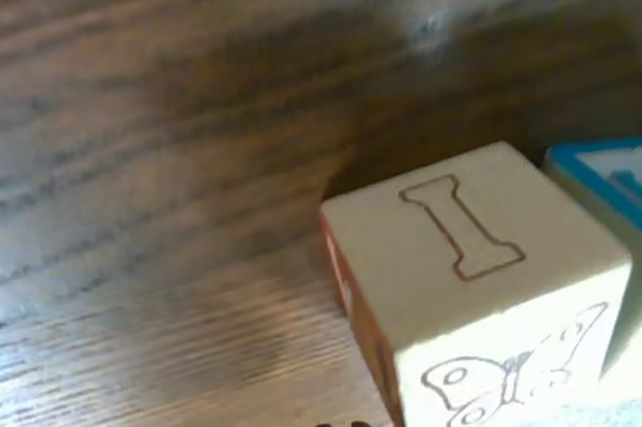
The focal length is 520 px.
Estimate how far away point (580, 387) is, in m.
0.078
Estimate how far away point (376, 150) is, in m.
0.075
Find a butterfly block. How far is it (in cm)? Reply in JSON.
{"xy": [482, 272], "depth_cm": 6.2}
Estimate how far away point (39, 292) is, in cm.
7.3
